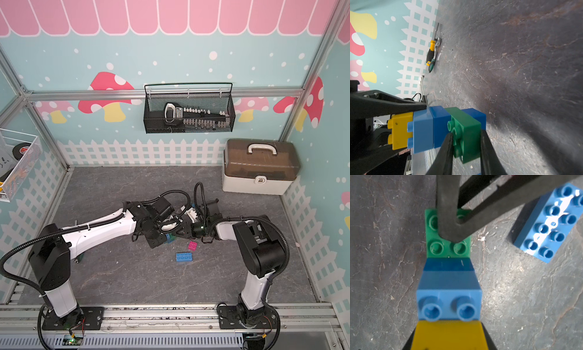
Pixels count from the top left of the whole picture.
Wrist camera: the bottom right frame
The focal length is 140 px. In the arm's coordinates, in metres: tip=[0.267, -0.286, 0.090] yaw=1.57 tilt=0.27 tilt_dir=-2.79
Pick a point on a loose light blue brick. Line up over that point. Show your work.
Loose light blue brick: at (550, 223)
Where the gripper would land: (453, 283)
Error right in the picture ≈ 0.090 m
Error up in the picture ≈ 0.067 m
Picture right, in the arm's axes = (cos(yaw), sin(yaw)) = (cos(1.57), sin(1.57)) = (0.001, 1.000)
Picture up, in the arm's axes = (-sin(yaw), cos(yaw)) = (-1.000, 0.001)
Move = error right × picture right + error up × picture up = 0.090 × (0.001, 1.000) + 0.067 × (-1.000, 0.001) = (-0.067, 0.090) m
Target = tip + move = (0.267, -0.286) + (-0.067, 0.090) = (0.200, -0.196) m
Length of the move = √((-0.067)² + 0.090²) = 0.112 m
Lined up already (within 0.02 m)? 0.112 ≥ 0.02, so no
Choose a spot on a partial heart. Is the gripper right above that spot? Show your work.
Partial heart: at (449, 282)
Where the gripper would land: (453, 283)
Error right in the picture ≈ 0.003 m
Error up in the picture ≈ 0.041 m
Picture right, in the arm's axes = (cos(yaw), sin(yaw)) = (cos(1.57), sin(1.57)) = (0.001, 1.000)
Picture up, in the arm's axes = (-sin(yaw), cos(yaw)) = (-1.000, 0.001)
Move = error right × picture right + error up × picture up = 0.003 × (0.001, 1.000) + 0.041 × (-1.000, 0.001) = (-0.041, 0.003) m
Target = tip + move = (0.267, -0.286) + (-0.041, 0.003) = (0.226, -0.283) m
Length of the move = √((-0.041)² + 0.003²) = 0.041 m
Lined up (within 0.02 m)? 0.041 ≥ 0.02, so no
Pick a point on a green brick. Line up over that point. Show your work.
Green brick: at (436, 247)
Where the gripper would land: (453, 283)
Error right in the picture ≈ -0.008 m
Error up in the picture ≈ 0.053 m
Picture right, in the arm's axes = (cos(yaw), sin(yaw)) = (cos(1.57), sin(1.57)) = (0.001, 1.000)
Picture up, in the arm's axes = (-sin(yaw), cos(yaw)) = (-1.000, 0.001)
Move = error right × picture right + error up × picture up = -0.008 × (0.001, 1.000) + 0.053 × (-1.000, 0.001) = (-0.053, -0.008) m
Target = tip + move = (0.267, -0.286) + (-0.053, -0.008) = (0.214, -0.294) m
Length of the move = √((-0.053)² + (-0.008)²) = 0.054 m
Lined up already (within 0.02 m)? 0.054 ≥ 0.02, so no
